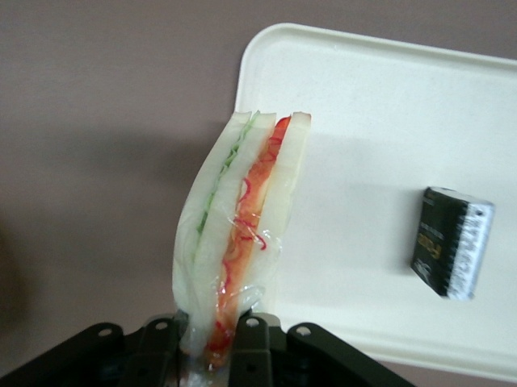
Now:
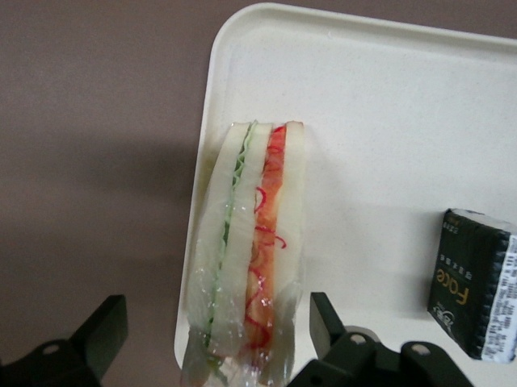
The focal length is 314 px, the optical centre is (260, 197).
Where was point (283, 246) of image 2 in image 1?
moved
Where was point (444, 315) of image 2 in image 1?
[423, 268]
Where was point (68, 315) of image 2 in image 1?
[119, 277]
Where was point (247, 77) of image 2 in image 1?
[269, 82]
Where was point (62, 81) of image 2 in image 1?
[116, 84]
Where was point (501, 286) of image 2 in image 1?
[461, 241]
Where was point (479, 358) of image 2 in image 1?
[446, 295]
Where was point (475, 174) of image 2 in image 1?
[448, 159]
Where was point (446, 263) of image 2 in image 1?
[424, 228]
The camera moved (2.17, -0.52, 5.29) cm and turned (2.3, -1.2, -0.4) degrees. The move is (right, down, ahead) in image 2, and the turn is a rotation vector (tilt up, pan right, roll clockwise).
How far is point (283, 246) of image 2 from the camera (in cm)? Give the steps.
Match in image 1: it moved, so can't triangulate
Estimated depth: about 13.8 cm
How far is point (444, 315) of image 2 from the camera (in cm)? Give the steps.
Match in image 1: (423, 268)
Lens distortion: small
Without the rotation = (423, 268) rotated by (-2.3, 1.2, 0.4) degrees = (433, 283)
Parallax in y = 283 - 315 = -32 px
Pixels from centre = 283 - 197 = 86 px
Depth = (focal length * move down - pixels from centre * move ahead) / parallax = (314 * (-0.52) - 86 * 5.29) / (-32) = (-163.28 - 454.94) / (-32) = -618.22 / (-32) = 19.3 cm
